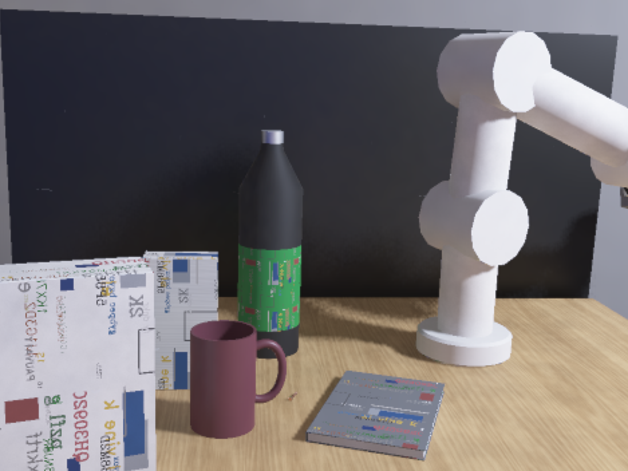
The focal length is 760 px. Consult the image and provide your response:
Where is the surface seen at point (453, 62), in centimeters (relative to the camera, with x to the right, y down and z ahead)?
(18.8, -23.5, 102.5)

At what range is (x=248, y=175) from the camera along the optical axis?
1024 millimetres

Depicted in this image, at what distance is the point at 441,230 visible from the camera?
41.28 inches

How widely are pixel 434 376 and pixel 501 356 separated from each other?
112mm

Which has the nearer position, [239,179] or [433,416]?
[433,416]

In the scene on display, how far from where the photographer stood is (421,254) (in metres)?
1.399

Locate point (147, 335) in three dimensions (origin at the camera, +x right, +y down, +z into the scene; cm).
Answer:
(-15.1, 9.1, 68.7)

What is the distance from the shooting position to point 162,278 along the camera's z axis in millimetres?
903

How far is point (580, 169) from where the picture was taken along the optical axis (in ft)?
4.585

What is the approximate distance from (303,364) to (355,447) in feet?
0.806

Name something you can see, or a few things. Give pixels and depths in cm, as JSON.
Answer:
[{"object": "book", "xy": [379, 415], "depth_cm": 85.3}, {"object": "box", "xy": [55, 379], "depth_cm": 66.2}, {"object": "mug", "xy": [228, 378], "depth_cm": 79.8}]

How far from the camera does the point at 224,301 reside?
1.309 meters

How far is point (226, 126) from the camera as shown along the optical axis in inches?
51.80

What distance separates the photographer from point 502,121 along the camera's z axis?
1.005 m

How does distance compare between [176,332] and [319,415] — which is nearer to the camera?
[319,415]

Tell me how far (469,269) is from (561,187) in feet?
1.504

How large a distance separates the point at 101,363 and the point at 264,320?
0.381 meters

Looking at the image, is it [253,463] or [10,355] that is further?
[253,463]
